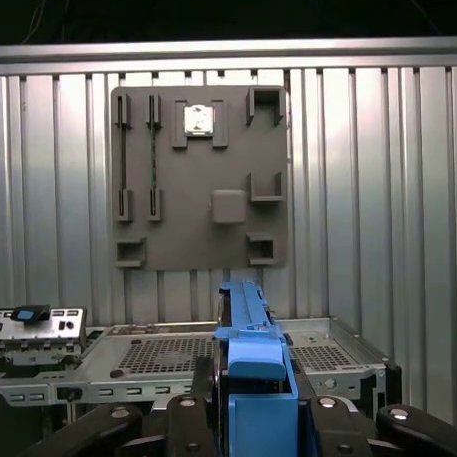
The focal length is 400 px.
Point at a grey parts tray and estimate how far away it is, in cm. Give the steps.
Pixel: (200, 151)
Edges: (198, 88), (202, 268)
Size in the image = √((202 - 198)² + (268 - 88)²) = 180 px
True size ≈ 21.2 cm
Distance = focal length × true size / size in the image = 400 × 21.2 / 180 = 47.1 cm
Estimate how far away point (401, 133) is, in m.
0.480
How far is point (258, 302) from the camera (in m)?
0.197
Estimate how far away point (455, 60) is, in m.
0.476
